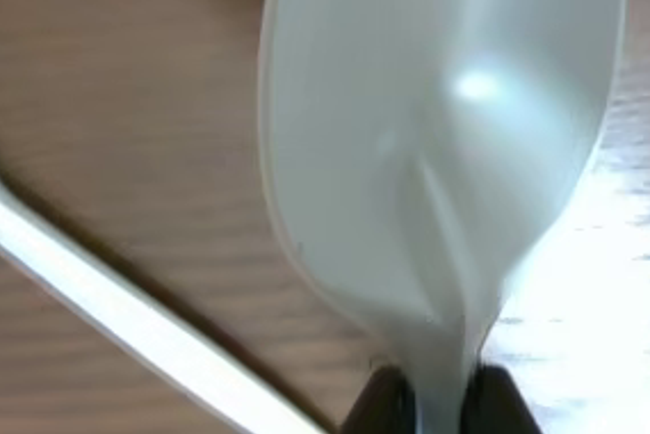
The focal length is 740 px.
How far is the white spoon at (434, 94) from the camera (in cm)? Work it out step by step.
Actual size ≈ 6.3 cm
Opposite edges: (262, 55), (598, 131)
Apparent size = sqrt((598 - 262)^2 + (131 - 55)^2) = 344 px
Depth = focal length * actual size / apparent size = 740 * 6.3 / 344 = 13.6 cm
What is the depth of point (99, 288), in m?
0.155
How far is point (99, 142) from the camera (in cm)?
14.3
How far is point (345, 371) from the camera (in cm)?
16.7
